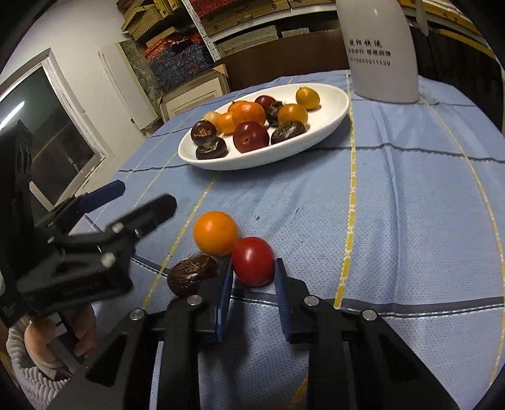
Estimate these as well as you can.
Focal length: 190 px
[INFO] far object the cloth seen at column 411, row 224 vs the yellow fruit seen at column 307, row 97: the yellow fruit
